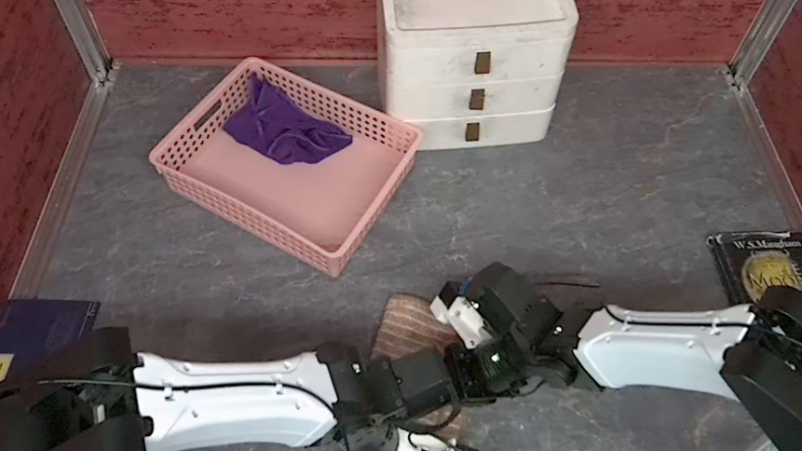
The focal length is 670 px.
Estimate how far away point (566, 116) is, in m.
1.17
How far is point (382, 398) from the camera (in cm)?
64.0
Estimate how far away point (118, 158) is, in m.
1.10
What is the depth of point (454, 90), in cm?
101.2
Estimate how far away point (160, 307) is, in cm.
94.1
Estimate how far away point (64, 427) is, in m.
0.47
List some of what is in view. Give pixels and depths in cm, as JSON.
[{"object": "purple dishcloth", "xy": [273, 125], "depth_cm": 110.0}, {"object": "pink plastic basket", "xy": [321, 211], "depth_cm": 103.9}, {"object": "dark blue book", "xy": [59, 326], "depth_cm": 91.0}, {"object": "white three-drawer organizer", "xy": [471, 70], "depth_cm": 97.7}]
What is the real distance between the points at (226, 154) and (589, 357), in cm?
67.9
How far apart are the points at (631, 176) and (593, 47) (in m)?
0.27
